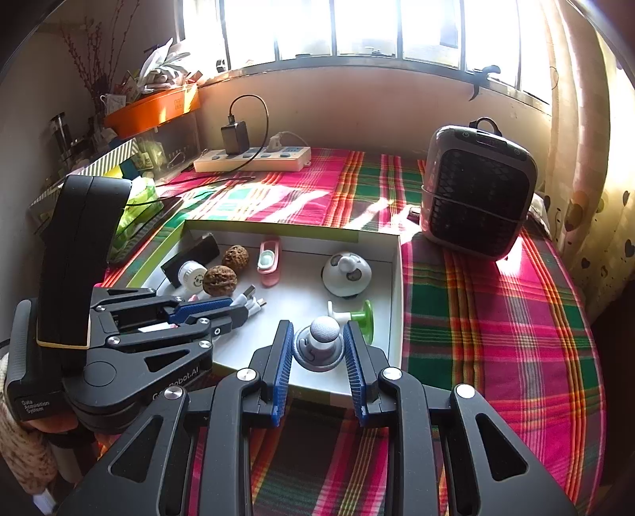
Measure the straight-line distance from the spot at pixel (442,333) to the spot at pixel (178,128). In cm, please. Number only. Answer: 68.7
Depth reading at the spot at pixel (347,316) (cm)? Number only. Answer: 16.4
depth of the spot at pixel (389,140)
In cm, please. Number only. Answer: 47.1
